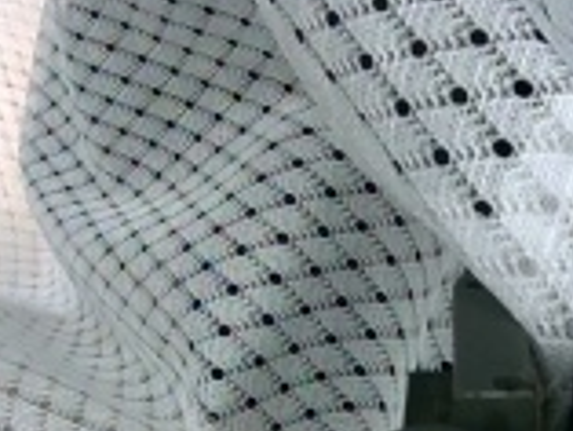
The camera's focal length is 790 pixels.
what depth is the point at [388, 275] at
15.1cm
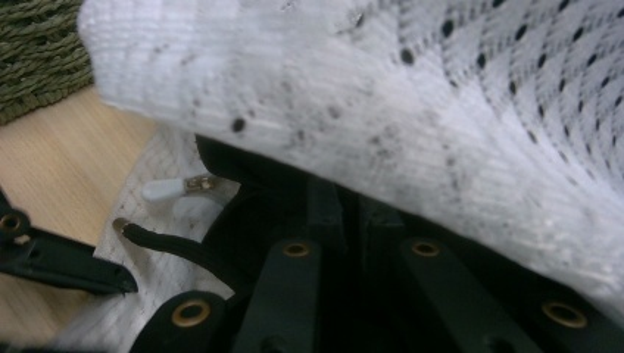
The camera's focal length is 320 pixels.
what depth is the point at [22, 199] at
14.7cm
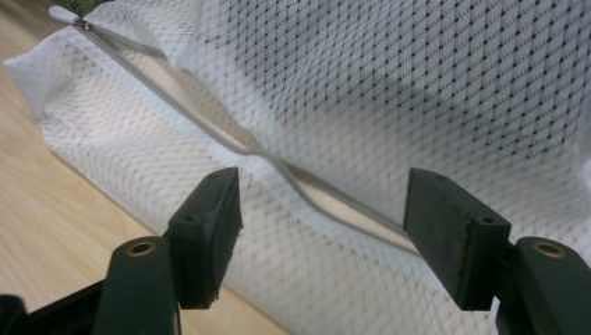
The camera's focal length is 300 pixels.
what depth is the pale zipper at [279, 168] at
17.3cm
